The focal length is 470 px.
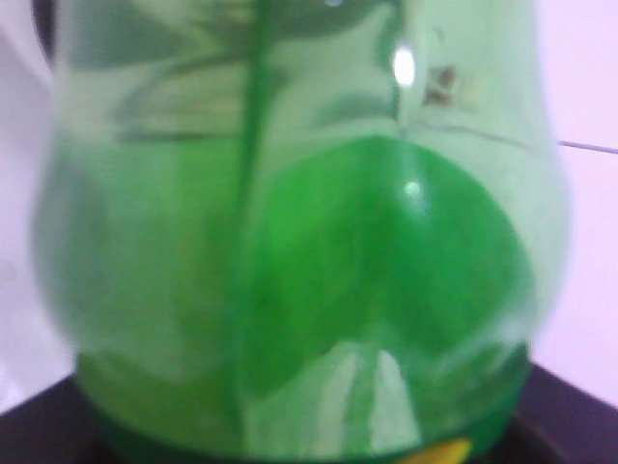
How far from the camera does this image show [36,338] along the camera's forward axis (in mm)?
201

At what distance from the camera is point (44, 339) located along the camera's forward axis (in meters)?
0.21

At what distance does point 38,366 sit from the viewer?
0.665 ft
